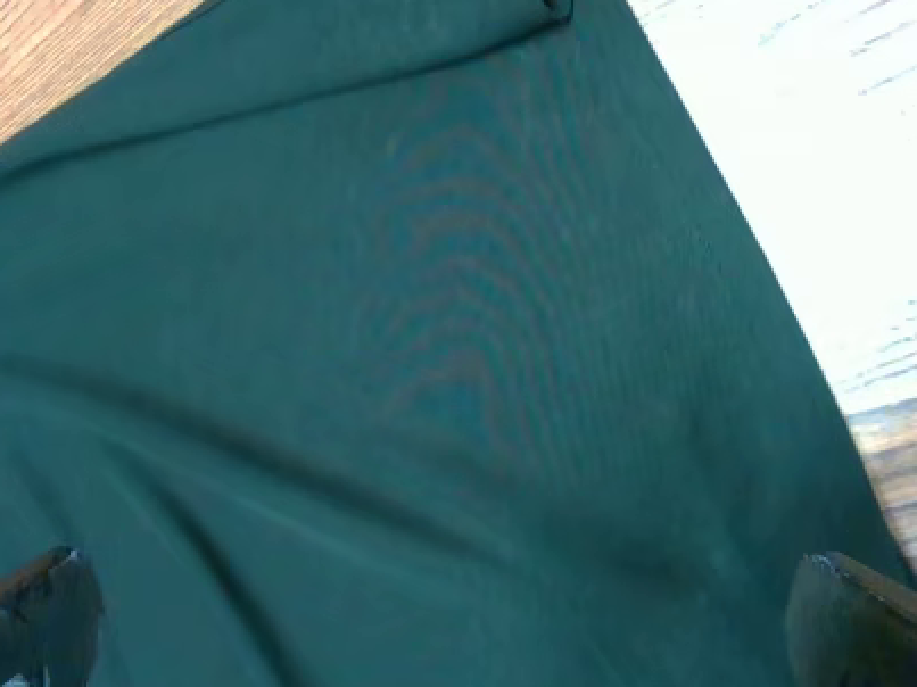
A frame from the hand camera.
- Estimate the left/right move needed to align the gripper with the black cloth @ (324,337). Report lengths in inches. No need to be exact.
= left 2
- Range to the black cloth @ (324,337), in inches? No need to be exact.
= 12
